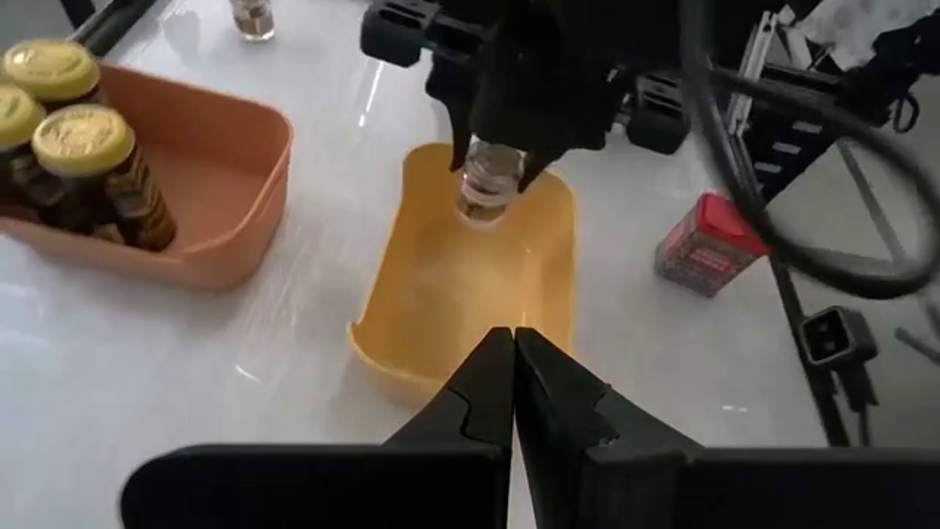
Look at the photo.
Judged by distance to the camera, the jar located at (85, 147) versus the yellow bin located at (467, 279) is closer.
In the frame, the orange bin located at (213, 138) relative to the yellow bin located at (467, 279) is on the left.
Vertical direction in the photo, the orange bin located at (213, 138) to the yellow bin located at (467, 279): down.
